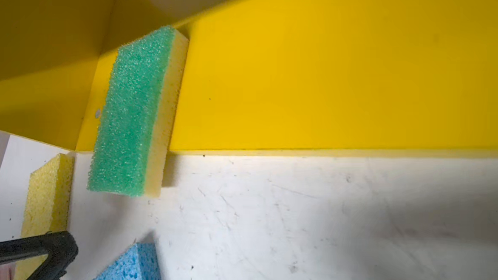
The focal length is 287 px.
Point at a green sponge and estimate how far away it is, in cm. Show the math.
Pixel: (135, 110)
Endpoints: (122, 194), (154, 31)
Size in pixels = sqrt((154 - 122)**2 + (194 - 31)**2) = 166 px
Physical size ~ 11.5 cm
Depth = focal length * physical size / size in pixels = 287 * 11.5 / 166 = 19.9 cm
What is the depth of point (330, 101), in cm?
13.7
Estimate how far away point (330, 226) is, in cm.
13.5
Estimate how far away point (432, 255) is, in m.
0.110
